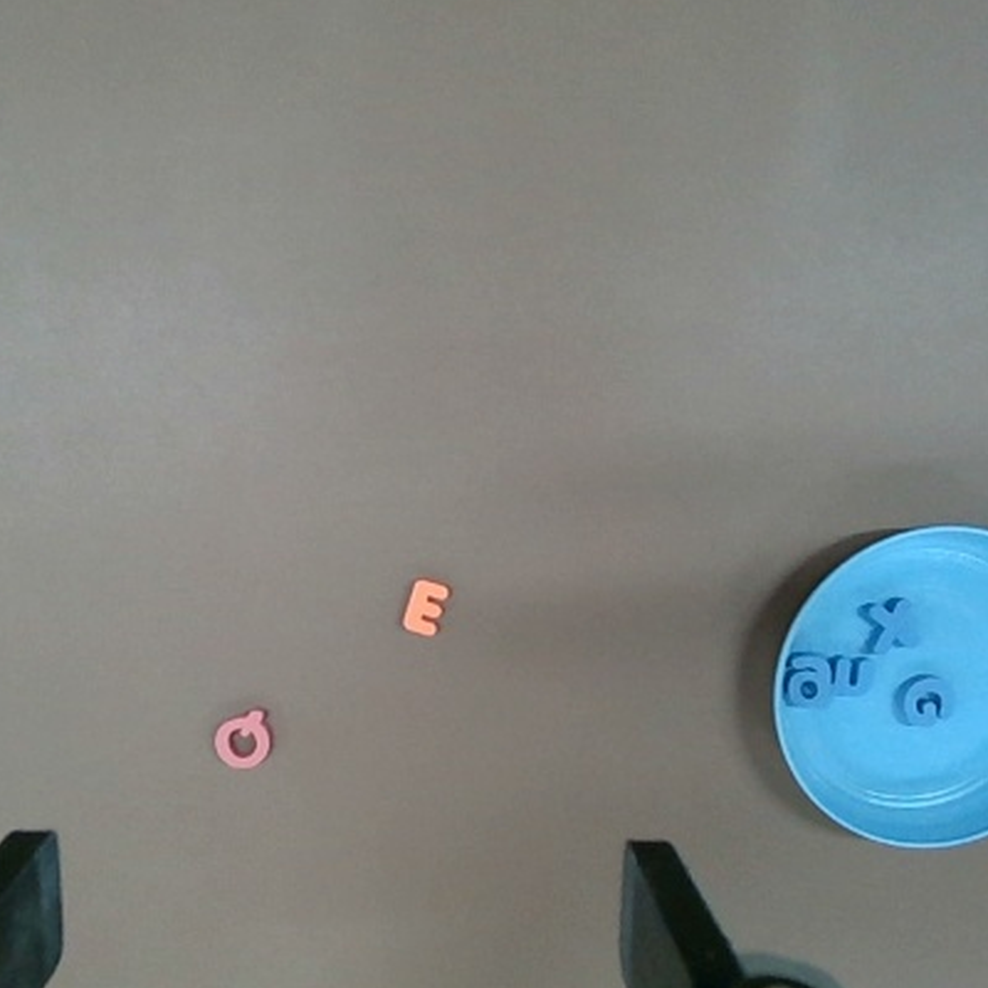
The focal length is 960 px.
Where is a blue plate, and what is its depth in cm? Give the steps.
Pixel: (942, 673)
Edges: (938, 527), (938, 845)
Size in the image = 845 − 527 = 318 px
Actual size ≈ 19.7 cm
Depth = focal length × actual size / size in the image = 960 × 19.7 / 318 = 59.5 cm
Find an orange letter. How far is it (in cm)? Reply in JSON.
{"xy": [426, 606], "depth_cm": 57.6}
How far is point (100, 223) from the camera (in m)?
0.55
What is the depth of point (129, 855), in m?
0.60
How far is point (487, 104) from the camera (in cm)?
54.8
